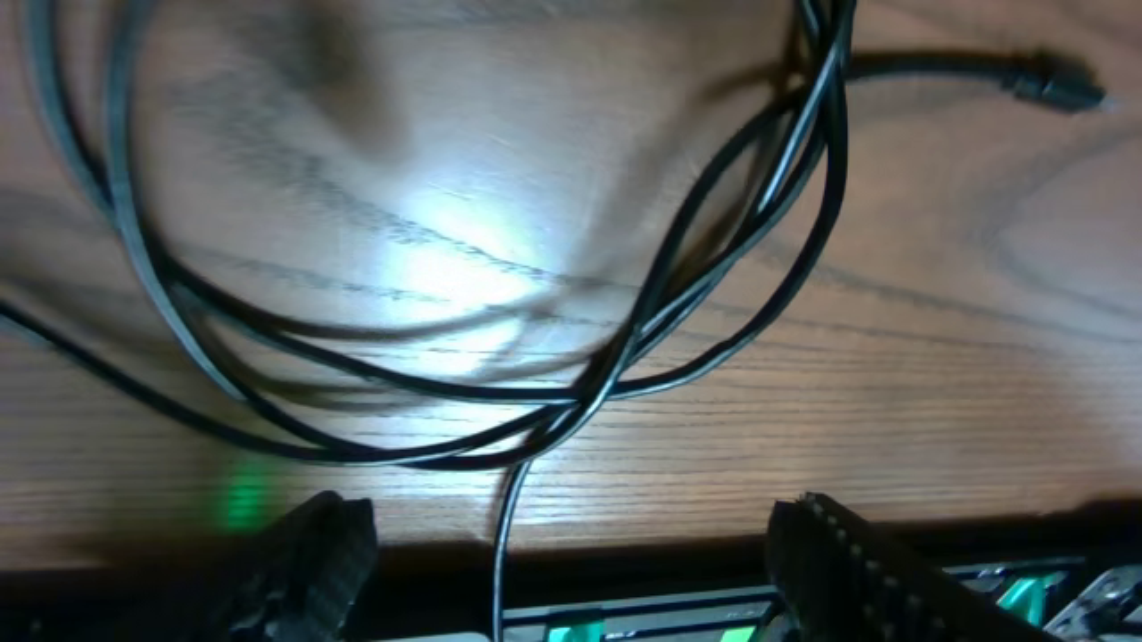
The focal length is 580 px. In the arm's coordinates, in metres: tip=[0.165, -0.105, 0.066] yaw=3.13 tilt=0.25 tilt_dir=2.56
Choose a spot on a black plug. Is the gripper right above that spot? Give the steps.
Black plug: at (1053, 81)
Going straight down, the gripper lands at: (510, 283)
Error right in the picture: about 0.147 m
Error up in the picture: about 0.051 m
Picture right, in the arm's axes = (cos(yaw), sin(yaw)) = (cos(3.13), sin(3.13)) = (-1.000, 0.012)
Picture up, in the arm's axes = (-sin(yaw), cos(yaw)) = (-0.012, -1.000)
Move = error right * picture right + error up * picture up = 0.147 * (-1.000, 0.012) + 0.051 * (-0.012, -1.000) = (-0.148, -0.049) m
Target = tip + move = (0.165, -0.105) + (-0.148, -0.049) = (0.017, -0.154) m
Length of the move = sqrt((-0.148)^2 + (-0.049)^2) = 0.156 m
Lined up (within 0.02 m)? 0.156 >= 0.02, so no
